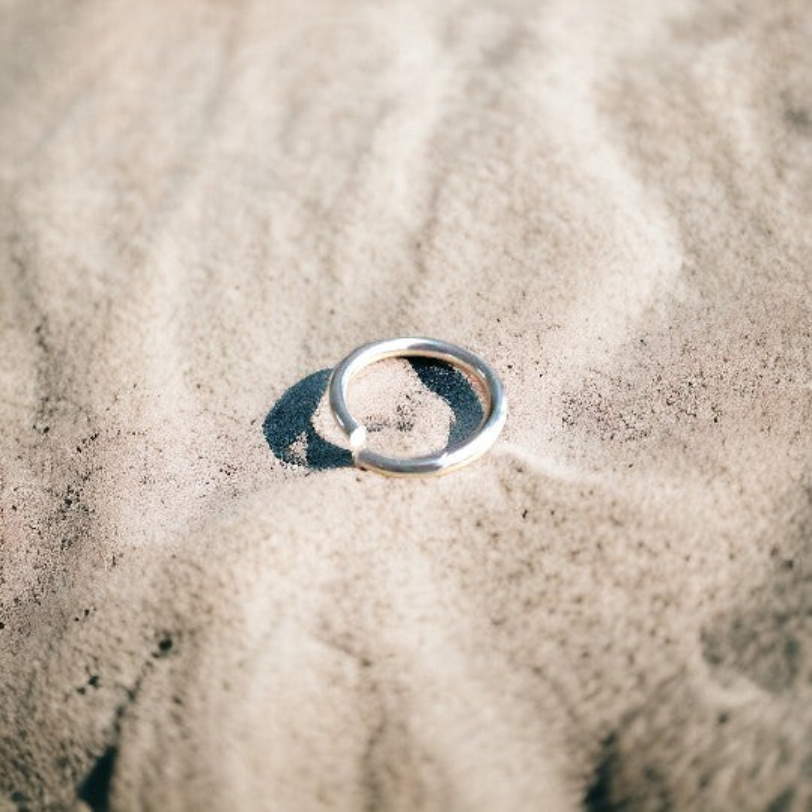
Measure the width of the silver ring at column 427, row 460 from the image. About 2.1 cm.
